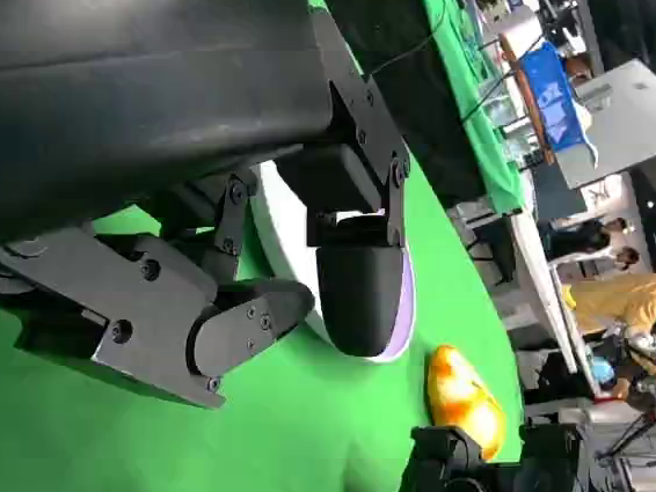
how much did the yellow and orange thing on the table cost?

can't tell from the photo

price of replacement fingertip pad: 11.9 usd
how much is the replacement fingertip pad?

it costs 11.9 usd.

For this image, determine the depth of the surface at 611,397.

100.1 inches

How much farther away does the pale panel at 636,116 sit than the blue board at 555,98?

13.0 inches

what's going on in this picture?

a black robot gripper is over a green surface next to a white and purple dish-like object and a yellow-orange item, with people and a cluttered room in the background.

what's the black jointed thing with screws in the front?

it's a robot gripper.

